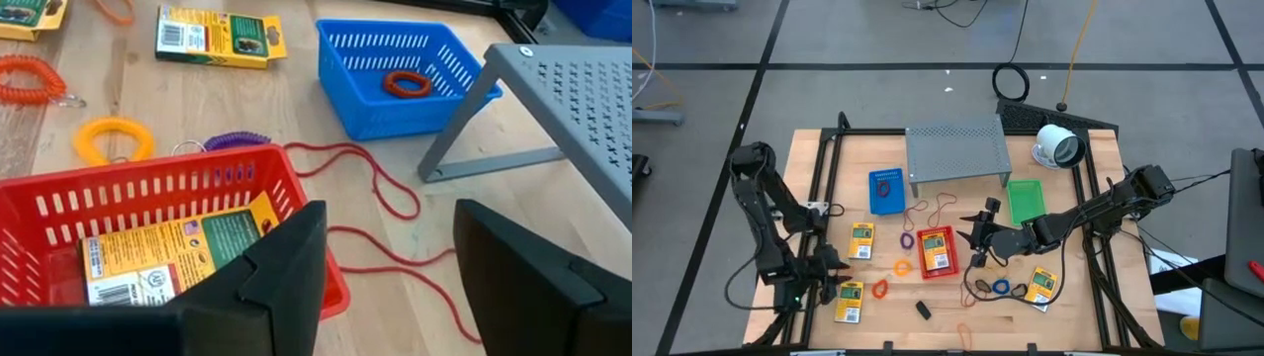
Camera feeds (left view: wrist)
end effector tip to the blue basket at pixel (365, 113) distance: 24 centimeters
